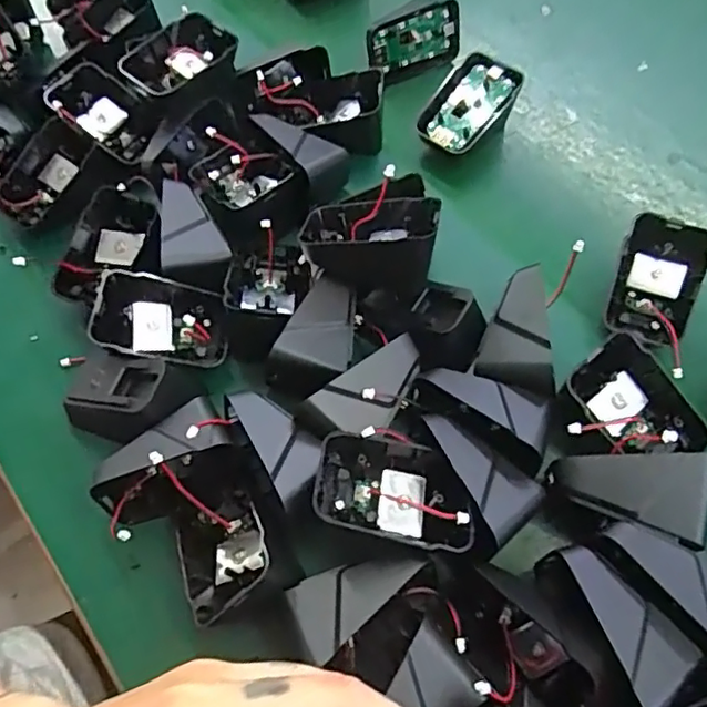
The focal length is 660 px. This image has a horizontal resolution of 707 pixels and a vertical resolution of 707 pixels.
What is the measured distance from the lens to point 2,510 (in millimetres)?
1121

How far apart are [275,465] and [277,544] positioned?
0.055 m

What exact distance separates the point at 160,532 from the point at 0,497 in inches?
37.98

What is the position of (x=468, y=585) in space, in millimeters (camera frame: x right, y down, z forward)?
(51, 104, 293)

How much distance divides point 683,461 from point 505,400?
0.078 meters

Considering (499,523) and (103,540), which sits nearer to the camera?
(499,523)

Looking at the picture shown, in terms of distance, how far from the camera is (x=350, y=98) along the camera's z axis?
0.423m

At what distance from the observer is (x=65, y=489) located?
1.076 feet

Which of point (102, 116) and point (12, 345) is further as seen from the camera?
point (102, 116)

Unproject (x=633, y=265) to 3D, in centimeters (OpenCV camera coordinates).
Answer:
(15.6, -4.9, 36.6)

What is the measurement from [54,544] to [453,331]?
8.66 inches

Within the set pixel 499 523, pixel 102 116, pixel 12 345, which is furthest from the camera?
pixel 102 116

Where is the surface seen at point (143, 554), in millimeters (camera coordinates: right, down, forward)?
(-102, 98, 319)

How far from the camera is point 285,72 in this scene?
427 millimetres

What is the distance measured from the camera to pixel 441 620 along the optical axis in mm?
290

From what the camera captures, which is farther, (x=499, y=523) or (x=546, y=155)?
(x=546, y=155)

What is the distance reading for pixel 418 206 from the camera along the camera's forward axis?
0.339m

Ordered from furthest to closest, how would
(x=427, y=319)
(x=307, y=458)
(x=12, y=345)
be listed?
(x=12, y=345)
(x=427, y=319)
(x=307, y=458)

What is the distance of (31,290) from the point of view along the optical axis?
39.7cm

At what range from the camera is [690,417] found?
31.0cm

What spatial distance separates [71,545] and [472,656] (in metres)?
0.194

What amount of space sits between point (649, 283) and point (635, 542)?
0.161 m

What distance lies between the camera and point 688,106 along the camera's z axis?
1.502ft
